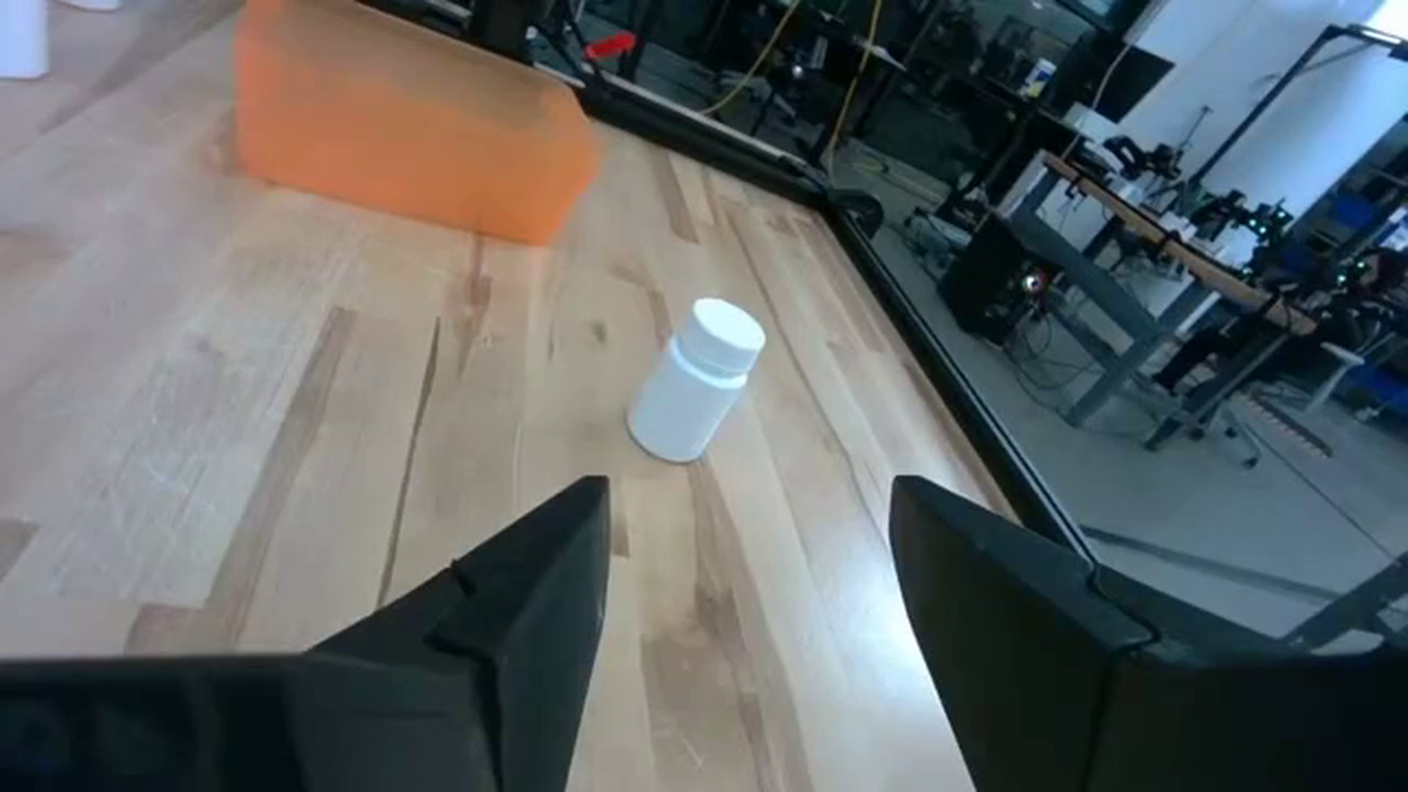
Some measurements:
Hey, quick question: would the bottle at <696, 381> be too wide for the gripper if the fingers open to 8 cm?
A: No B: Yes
A
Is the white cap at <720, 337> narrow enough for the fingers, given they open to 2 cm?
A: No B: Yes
A
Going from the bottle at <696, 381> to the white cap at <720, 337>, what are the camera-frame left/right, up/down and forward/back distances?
right 1.0 cm / up 1.8 cm / back 1.1 cm
